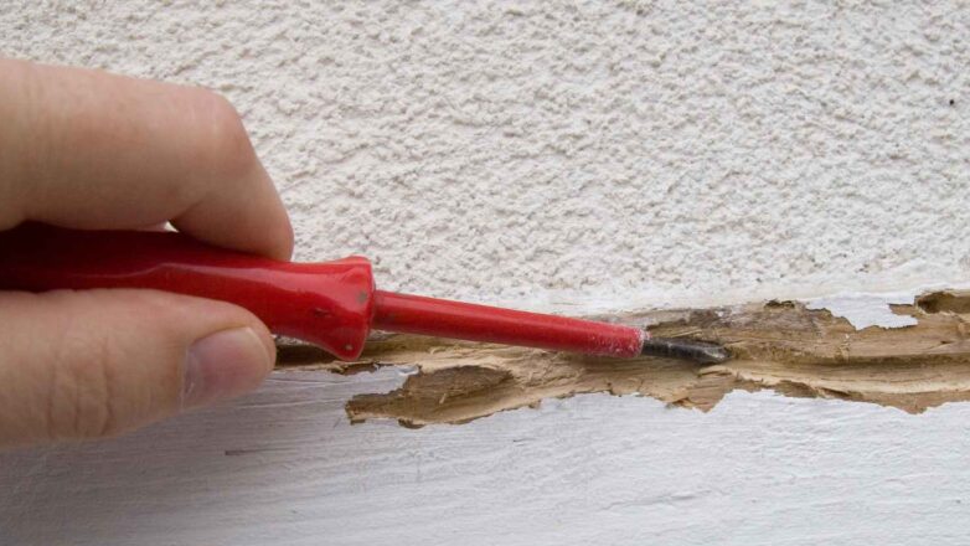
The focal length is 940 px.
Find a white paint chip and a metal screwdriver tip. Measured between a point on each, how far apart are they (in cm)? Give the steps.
White paint chip: pixel (867, 308), depth ≈ 16.4 cm
Metal screwdriver tip: pixel (685, 350), depth ≈ 15.7 cm
Gap across the image ≈ 3.3 cm
Depth gap = 16.4 − 15.7 = 0.7 cm
Straight-line distance = √(gap across the image² + depth gap²) = √(3.3² + 0.7²) = 3.4 cm
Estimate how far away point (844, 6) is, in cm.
16.8
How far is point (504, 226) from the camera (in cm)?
16.2
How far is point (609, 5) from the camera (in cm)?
16.4
